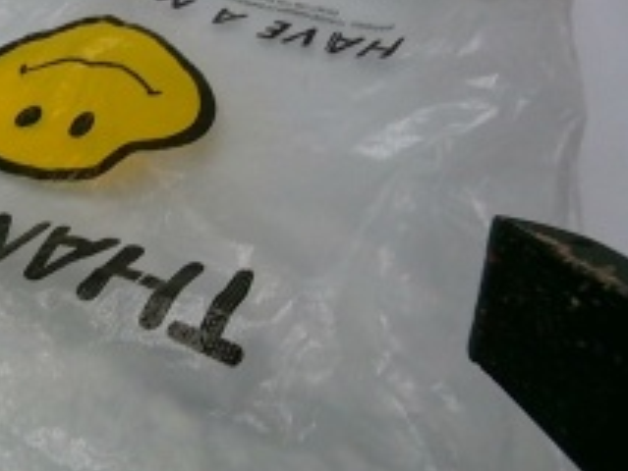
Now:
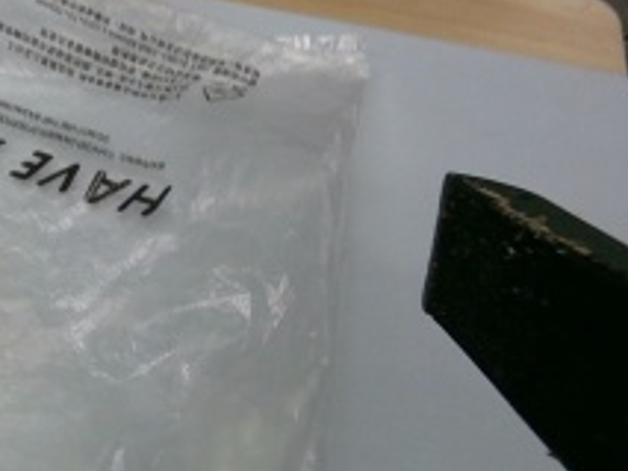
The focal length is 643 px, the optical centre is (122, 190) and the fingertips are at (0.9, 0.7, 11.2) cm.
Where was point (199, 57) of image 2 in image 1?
out of view
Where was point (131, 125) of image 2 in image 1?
[356, 3]
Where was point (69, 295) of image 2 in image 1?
[324, 108]
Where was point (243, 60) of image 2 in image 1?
out of view
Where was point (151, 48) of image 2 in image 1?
out of view
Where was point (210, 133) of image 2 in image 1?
[431, 5]
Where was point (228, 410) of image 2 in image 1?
[482, 169]
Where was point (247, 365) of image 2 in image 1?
[494, 143]
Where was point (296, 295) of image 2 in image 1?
[533, 100]
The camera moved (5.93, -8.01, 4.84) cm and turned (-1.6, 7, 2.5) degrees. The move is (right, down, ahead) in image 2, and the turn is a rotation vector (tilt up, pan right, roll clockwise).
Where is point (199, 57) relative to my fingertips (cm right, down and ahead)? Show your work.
Match in image 1: out of view, so can't triangulate
Estimated depth: about 25.8 cm
Right of the camera = (x - centre x) * depth / focal length = (199 - 122) * 25.8 / 643 = 3.1 cm
Down from the camera = (y - centre y) * depth / focal length = (57 - 190) * 25.8 / 643 = -5.3 cm
From the fingertips = (right, down, depth) - fingertips = (3.1, -5.3, 25.8) - (0.9, 0.7, 11.2) = (2.2, -6.0, 14.6) cm
Between the fingers? no
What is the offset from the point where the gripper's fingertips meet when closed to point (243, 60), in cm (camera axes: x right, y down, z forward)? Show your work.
Match in image 1: out of view, so can't triangulate
Estimated depth: about 25.9 cm
Right of the camera = (x - centre x) * depth / focal length = (243 - 122) * 25.9 / 643 = 4.9 cm
Down from the camera = (y - centre y) * depth / focal length = (60 - 190) * 25.9 / 643 = -5.2 cm
From the fingertips = (right, down, depth) - fingertips = (4.9, -5.2, 25.9) - (0.9, 0.7, 11.2) = (4.0, -5.9, 14.7) cm
Between the fingers? no
